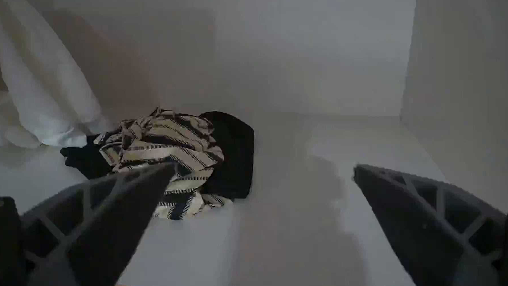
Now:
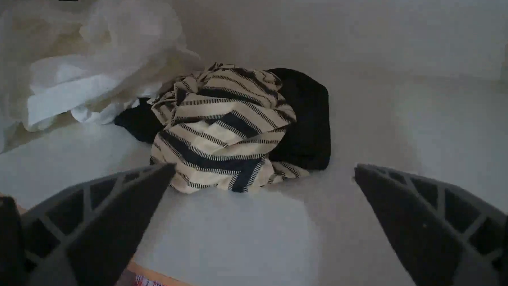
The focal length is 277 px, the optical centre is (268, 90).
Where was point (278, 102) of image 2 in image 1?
[209, 144]
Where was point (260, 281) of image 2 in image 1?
[191, 283]
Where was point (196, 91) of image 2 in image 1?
[140, 138]
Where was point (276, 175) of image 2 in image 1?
[205, 204]
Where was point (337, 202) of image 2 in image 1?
[252, 223]
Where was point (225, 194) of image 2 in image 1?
[164, 222]
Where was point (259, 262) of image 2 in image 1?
[190, 270]
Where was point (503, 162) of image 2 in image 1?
hidden
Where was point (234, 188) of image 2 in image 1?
[171, 217]
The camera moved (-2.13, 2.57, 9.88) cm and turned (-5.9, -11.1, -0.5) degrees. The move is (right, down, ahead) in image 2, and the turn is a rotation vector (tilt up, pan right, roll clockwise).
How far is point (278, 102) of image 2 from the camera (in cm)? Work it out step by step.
Same point in image 1: (209, 144)
Lens distortion: small
Without the rotation = (209, 144) rotated by (5.9, 11.1, 0.5) degrees = (264, 114)
Shift in x = 264 - 278 = -14 px
Pixels from centre = 264 - 268 = -4 px
Depth = (focal length * move right - pixels from centre * move ahead) / shift = (277 * (-2.13) - (-4) * 9.88) / (-14) = (-590.01 - (-39.52)) / (-14) = -550.49 / (-14) = 39.3 cm
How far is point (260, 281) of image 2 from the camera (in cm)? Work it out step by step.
Same point in image 1: (191, 283)
Lens distortion: too large to triangulate
Depth: about 20.1 cm
